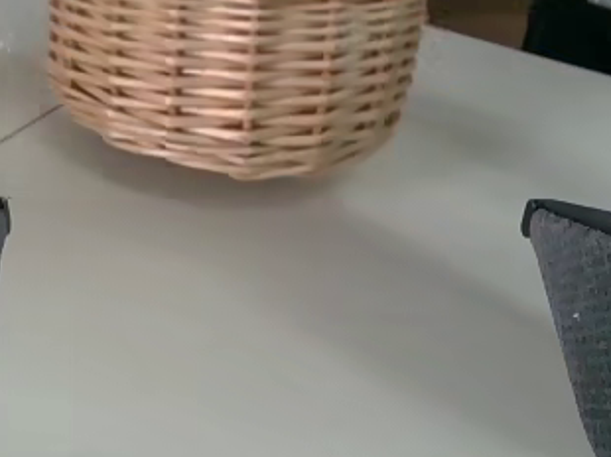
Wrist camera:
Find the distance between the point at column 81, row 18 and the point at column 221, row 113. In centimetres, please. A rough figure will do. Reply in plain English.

From the point at column 81, row 18 to the point at column 221, row 113 it is 8cm.

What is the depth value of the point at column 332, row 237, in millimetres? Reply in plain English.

Along the camera's viewing axis, the point at column 332, row 237 is 381mm out.

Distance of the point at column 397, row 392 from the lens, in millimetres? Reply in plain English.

In this image, the depth of the point at column 397, row 392 is roughly 303mm.

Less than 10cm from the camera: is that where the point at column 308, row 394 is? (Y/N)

N

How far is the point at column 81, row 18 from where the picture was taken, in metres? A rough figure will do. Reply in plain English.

From the viewpoint of this photo, the point at column 81, row 18 is 0.35m away.

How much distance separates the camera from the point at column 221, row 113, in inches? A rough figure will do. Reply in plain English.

The point at column 221, row 113 is at a depth of 14in.

